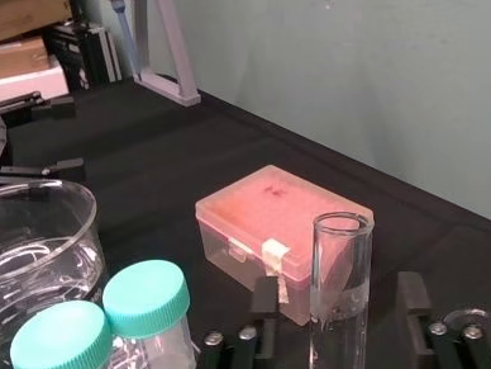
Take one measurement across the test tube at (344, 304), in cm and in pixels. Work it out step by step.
True size: about 1.8 cm
Endpoints: (311, 303), (368, 306)
Size in the image = sqrt((368 - 311)^2 + (306 - 303)^2) = 57 px
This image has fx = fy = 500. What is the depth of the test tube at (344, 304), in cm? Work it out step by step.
Distance = focal length * true size / size in the image = 500 * 1.8 / 57 = 15.8 cm
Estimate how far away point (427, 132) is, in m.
0.83
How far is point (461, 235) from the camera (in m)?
0.43
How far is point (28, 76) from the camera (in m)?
1.63
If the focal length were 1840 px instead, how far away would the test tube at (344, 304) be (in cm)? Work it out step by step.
Distance = focal length * true size / size in the image = 1840 * 1.8 / 57 = 58.1 cm
